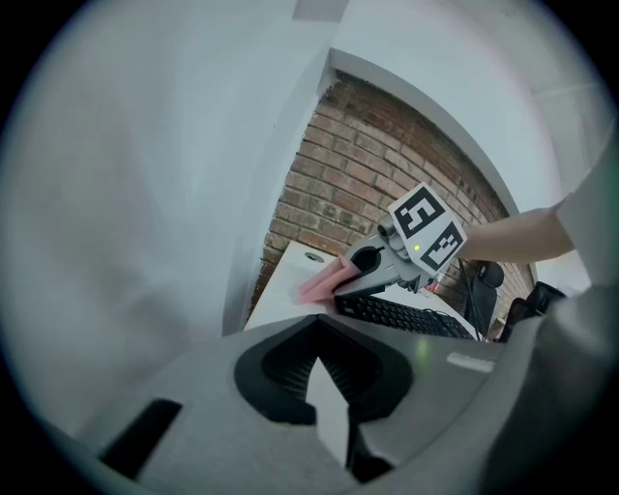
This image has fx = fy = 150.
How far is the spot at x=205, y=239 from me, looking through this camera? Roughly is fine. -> about 33 centimetres
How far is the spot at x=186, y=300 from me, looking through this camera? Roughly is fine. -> about 37 centimetres
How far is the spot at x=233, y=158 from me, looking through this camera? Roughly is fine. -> about 28 centimetres
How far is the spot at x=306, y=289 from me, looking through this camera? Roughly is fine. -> about 21 centimetres
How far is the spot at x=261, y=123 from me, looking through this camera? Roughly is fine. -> about 26 centimetres
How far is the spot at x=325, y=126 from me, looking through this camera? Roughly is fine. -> about 43 centimetres
